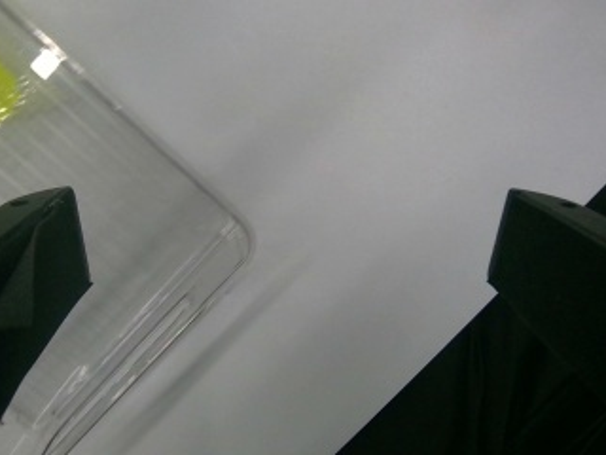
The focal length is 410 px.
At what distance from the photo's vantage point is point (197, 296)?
205 mm

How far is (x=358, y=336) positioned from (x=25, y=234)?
7.45 inches

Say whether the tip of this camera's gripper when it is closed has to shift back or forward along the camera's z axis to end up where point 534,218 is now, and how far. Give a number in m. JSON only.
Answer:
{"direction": "back", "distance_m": 0.024}

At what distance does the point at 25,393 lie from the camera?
0.193 metres

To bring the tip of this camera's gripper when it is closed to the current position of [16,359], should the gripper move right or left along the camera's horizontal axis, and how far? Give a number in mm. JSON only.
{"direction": "left", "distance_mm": 43}

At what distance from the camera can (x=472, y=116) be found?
225mm

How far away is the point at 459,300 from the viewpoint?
0.782 feet

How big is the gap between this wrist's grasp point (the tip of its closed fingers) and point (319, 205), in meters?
0.106

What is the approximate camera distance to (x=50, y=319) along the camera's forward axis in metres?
0.073

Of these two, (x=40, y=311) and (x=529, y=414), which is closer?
(x=40, y=311)

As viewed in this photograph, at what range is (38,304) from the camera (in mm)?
69

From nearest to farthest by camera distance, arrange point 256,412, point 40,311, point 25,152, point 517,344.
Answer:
point 40,311 → point 25,152 → point 256,412 → point 517,344

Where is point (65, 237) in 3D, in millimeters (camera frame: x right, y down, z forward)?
(-47, 2, 77)

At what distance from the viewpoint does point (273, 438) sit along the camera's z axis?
8.87 inches

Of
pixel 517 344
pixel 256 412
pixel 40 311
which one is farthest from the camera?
pixel 517 344

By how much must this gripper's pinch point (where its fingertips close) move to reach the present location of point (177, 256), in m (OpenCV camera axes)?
(-0.059, 0.019, 0.092)

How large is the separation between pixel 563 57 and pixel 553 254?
202 millimetres

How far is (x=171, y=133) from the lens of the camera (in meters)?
0.192

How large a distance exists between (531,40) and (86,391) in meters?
0.294

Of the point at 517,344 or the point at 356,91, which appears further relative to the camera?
the point at 517,344

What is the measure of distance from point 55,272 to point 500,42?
0.771 feet

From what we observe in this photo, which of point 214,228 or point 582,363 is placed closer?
point 582,363

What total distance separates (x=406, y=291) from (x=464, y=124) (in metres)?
0.094

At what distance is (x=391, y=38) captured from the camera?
0.685ft

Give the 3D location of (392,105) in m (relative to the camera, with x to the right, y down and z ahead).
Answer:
(0.045, -0.062, 0.214)

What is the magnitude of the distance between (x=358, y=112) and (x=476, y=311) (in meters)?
0.131

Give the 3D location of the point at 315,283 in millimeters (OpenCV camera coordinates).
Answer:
(6, 29, 218)
